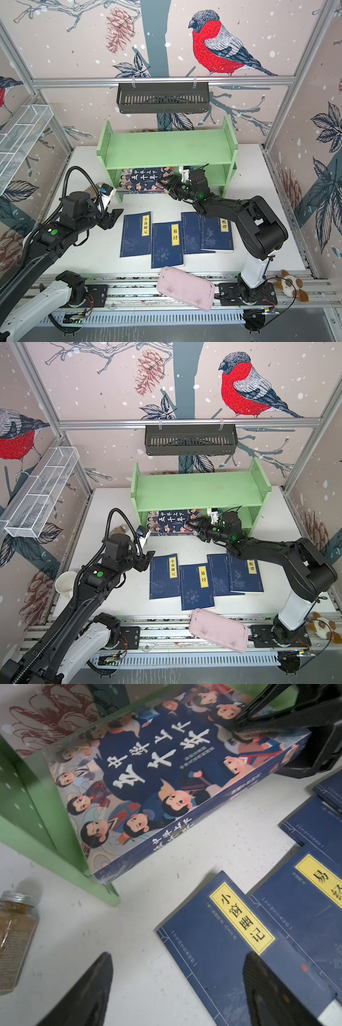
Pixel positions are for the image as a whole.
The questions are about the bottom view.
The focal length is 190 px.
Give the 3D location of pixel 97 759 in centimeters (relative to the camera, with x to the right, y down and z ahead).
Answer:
(-8.1, -9.9, 21.2)

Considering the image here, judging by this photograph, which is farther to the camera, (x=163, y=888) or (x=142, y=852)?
(x=163, y=888)

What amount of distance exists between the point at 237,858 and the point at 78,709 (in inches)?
18.97

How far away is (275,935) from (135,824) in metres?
0.218

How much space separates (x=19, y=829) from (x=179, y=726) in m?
0.189

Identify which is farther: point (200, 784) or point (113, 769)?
point (113, 769)

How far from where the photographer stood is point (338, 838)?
0.300m

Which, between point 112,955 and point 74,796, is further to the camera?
point 112,955

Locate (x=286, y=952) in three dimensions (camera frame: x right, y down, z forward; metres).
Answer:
(0.144, 0.113, 0.238)

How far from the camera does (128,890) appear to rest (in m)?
0.308

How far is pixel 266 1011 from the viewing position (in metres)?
0.077

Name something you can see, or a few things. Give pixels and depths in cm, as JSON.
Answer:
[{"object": "large cartoon book", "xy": [156, 781], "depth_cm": 18.8}]

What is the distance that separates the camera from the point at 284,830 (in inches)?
12.72

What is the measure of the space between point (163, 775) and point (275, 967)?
249 millimetres

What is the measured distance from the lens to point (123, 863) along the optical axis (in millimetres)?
168

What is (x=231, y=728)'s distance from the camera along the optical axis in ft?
0.657

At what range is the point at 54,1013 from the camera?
0.206ft

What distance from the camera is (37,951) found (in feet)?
0.929
